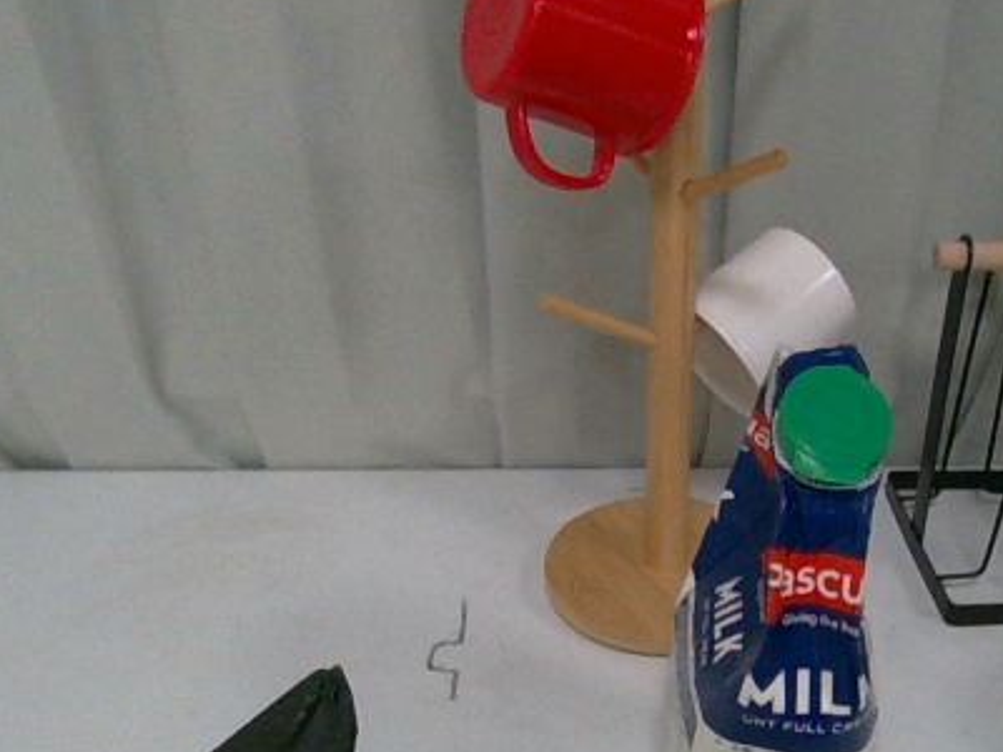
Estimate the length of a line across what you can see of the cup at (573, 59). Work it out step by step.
Physical size ≈ 8.7 cm
Edges: (465, 24), (687, 97)
Size in pixels = √((687 − 465)² + (97 − 24)²) = 234 px
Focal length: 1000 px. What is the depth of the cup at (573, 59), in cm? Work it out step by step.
Depth = focal length × physical size ÷ size in pixels = 1000 × 8.7 ÷ 234 = 37.2 cm
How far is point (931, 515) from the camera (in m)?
0.593
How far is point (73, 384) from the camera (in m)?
0.569
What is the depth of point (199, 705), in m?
0.452
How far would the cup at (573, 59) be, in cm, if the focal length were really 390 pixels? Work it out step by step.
Depth = focal length × physical size ÷ size in pixels = 390 × 8.7 ÷ 234 = 14.5 cm
